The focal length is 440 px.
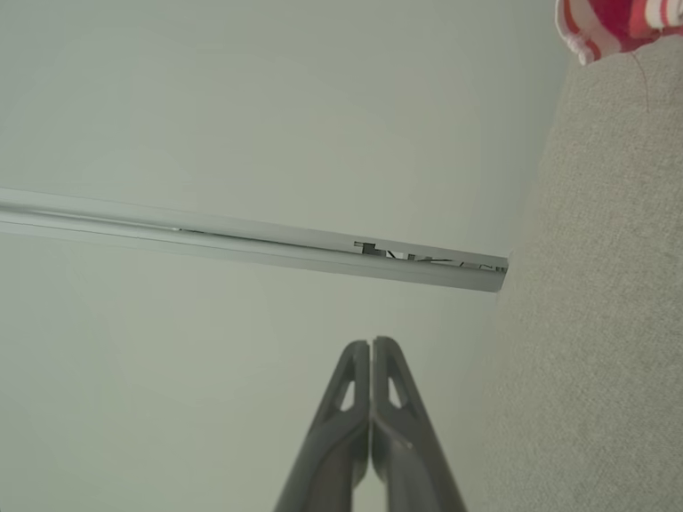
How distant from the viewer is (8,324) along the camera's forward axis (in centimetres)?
84.0

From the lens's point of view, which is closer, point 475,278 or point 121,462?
point 475,278

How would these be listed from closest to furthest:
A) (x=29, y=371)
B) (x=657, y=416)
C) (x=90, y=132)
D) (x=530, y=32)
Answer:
(x=657, y=416), (x=530, y=32), (x=90, y=132), (x=29, y=371)

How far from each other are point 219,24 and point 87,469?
3.059ft

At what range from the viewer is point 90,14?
2.172 ft

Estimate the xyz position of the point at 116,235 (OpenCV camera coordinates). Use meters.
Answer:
(-0.382, -0.034, 0.767)

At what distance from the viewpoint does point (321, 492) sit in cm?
6.3

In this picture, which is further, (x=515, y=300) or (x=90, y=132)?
(x=90, y=132)

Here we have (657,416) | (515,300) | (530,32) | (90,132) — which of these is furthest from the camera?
(90,132)

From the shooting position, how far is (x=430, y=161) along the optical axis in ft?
2.29

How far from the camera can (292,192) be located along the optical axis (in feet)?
2.38

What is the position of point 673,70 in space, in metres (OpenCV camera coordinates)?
(0.166, -0.093, 0.219)

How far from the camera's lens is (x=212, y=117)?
698 mm

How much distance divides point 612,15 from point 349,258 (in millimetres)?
592

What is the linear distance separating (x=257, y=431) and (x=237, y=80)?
0.65 m

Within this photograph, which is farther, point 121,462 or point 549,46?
point 121,462

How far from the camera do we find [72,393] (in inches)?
34.62

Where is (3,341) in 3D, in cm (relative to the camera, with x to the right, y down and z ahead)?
(-65.6, 16.7, 85.1)

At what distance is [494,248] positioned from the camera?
0.73 m

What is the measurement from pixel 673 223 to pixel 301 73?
575mm

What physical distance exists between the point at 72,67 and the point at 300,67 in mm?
335

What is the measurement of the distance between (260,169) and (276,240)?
0.388 feet

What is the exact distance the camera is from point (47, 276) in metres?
0.81
